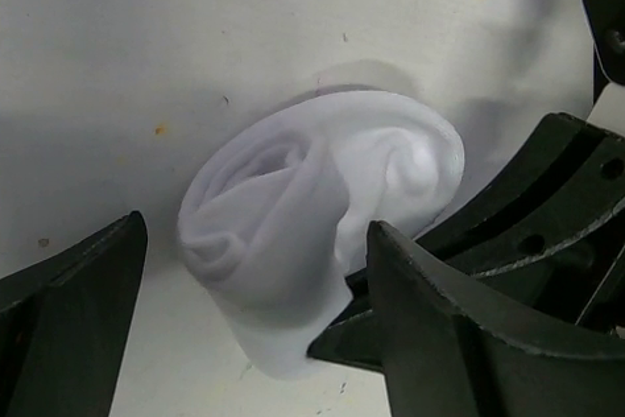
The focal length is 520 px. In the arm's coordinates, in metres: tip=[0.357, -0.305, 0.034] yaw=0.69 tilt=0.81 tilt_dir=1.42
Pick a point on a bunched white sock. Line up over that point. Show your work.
Bunched white sock: at (302, 230)
Where the gripper would land: (232, 216)
Gap right in the picture ≈ 0.018 m
Gap up in the picture ≈ -0.005 m
Picture right, in the arm's axes = (cos(yaw), sin(yaw)) = (cos(0.69), sin(0.69)) = (0.771, 0.637)
Picture up, in the arm's axes = (-sin(yaw), cos(yaw)) = (-0.637, 0.771)
Move = gap right · picture right + gap up · picture up = 0.018 · (0.771, 0.637) + (-0.005) · (-0.637, 0.771) = (0.017, 0.008) m
Target = tip + move = (0.357, -0.305) + (0.017, 0.008) = (0.374, -0.297) m
Length of the move = √(0.017² + 0.008²) = 0.019 m
Lined up already (within 0.02 m)? 0.019 < 0.02, so yes
